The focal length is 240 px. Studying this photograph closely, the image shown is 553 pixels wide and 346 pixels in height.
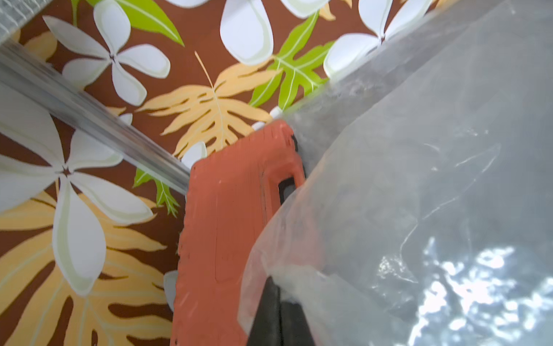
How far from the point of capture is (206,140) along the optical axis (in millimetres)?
500

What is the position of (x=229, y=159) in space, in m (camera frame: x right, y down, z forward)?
(-0.073, -0.020, 0.382)

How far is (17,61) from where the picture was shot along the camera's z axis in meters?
0.304

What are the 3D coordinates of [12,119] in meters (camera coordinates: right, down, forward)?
(-0.325, -0.063, 0.297)

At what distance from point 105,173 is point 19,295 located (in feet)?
0.605

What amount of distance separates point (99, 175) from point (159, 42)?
8.18 inches

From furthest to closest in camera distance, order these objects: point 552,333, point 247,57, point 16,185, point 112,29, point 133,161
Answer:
point 133,161
point 247,57
point 112,29
point 16,185
point 552,333

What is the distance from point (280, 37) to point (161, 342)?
455mm

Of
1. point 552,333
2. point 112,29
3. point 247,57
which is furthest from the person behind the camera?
point 247,57

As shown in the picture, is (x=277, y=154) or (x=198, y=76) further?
(x=198, y=76)

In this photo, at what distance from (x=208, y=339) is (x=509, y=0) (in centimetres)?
57.5

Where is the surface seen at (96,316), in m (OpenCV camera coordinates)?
(-0.203, 0.150, 0.287)

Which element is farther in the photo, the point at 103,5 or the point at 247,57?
the point at 247,57

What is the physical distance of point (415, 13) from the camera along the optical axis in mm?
422

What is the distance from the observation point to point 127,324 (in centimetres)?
31.3

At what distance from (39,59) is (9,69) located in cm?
3.4

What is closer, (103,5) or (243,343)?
(243,343)

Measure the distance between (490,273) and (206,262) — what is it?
291 mm

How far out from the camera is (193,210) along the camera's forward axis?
369mm

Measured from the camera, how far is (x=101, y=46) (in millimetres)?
333

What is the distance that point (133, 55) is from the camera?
353 mm

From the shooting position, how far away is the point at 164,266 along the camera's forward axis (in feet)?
1.327

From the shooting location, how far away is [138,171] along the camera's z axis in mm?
450
